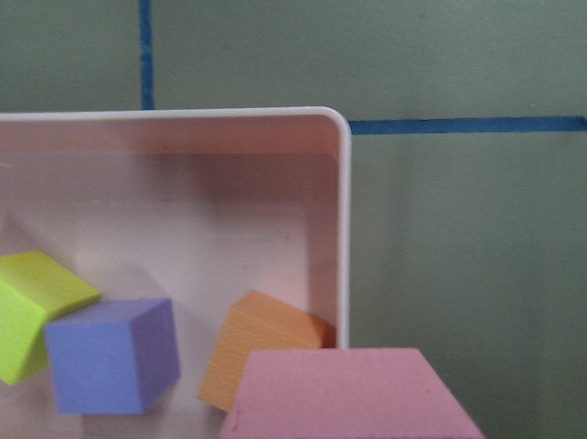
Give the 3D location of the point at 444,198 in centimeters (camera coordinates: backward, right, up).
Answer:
(-31.4, 10.5, 1.5)

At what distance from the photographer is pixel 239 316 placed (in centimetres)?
27.8

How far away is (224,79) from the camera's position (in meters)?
0.34

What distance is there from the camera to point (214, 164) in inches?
13.33

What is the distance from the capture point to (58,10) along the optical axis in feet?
1.18

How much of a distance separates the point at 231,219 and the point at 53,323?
5.41 inches

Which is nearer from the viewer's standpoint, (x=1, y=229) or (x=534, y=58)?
(x=534, y=58)

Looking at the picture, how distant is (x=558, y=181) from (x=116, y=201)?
0.32 meters

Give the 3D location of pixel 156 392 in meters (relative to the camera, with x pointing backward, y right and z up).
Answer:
(-0.311, -0.095, -0.120)

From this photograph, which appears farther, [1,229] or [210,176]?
[1,229]

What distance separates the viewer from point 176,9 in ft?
1.12

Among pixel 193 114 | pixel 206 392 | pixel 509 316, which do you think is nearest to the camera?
pixel 193 114

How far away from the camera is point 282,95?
1.083 ft

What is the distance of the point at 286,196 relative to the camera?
330 millimetres

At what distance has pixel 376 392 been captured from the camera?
115 mm

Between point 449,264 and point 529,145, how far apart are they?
0.10 m

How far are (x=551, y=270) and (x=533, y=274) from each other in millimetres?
12

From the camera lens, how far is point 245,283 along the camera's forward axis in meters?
0.34

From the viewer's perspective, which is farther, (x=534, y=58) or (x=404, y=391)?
(x=534, y=58)

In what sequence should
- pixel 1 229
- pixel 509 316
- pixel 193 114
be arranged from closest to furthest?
pixel 193 114 < pixel 509 316 < pixel 1 229

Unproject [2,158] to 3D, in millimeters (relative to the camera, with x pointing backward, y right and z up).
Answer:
(-367, -235, 50)

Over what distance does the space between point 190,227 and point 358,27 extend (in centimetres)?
19.0

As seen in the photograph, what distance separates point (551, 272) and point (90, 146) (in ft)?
1.11
